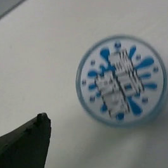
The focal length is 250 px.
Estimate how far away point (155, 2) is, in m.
0.246
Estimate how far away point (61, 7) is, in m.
0.269
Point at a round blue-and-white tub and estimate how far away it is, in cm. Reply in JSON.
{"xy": [122, 81], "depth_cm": 16.8}
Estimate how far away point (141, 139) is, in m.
0.232
